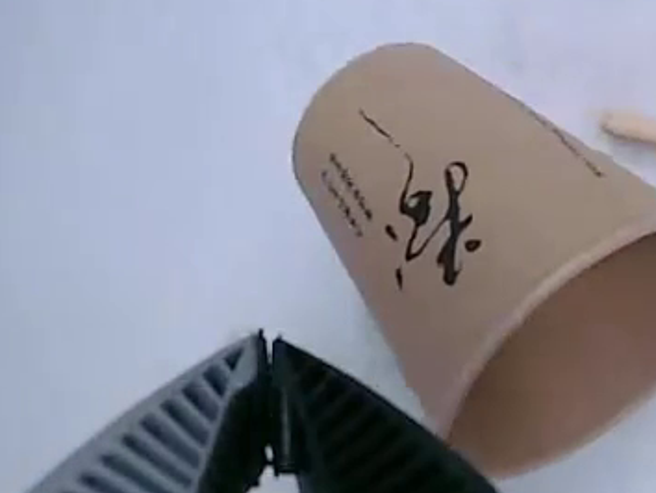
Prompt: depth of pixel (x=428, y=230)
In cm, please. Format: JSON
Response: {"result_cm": 15.1}

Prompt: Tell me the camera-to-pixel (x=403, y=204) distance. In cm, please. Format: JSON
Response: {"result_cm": 15.8}

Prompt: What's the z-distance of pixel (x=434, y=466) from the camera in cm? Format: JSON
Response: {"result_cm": 10.4}

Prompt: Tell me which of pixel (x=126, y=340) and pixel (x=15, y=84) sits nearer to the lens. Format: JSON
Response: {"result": "pixel (x=126, y=340)"}

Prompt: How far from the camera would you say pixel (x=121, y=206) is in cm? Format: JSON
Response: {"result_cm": 36.1}

